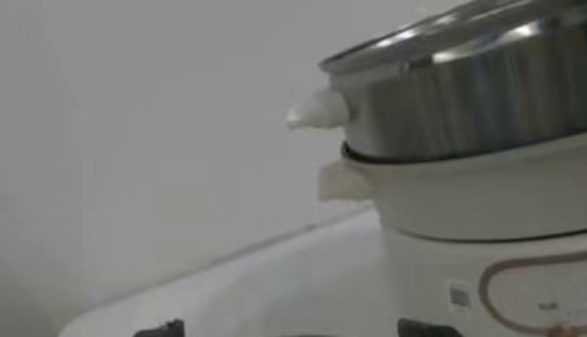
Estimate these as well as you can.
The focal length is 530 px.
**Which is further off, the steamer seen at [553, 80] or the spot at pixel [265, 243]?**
The spot at pixel [265, 243] is the more distant one.

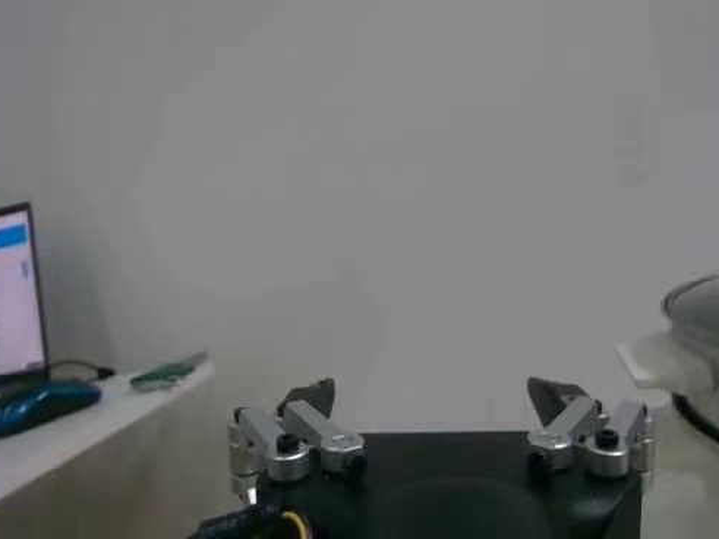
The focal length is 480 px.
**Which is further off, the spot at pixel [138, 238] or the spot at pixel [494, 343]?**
The spot at pixel [138, 238] is the more distant one.

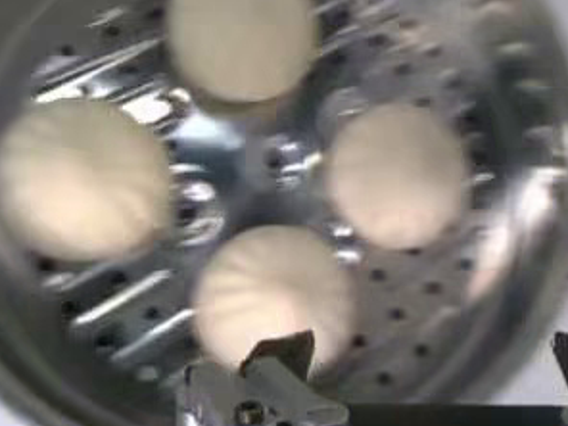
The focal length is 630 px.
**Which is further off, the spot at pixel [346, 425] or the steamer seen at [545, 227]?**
The steamer seen at [545, 227] is the more distant one.

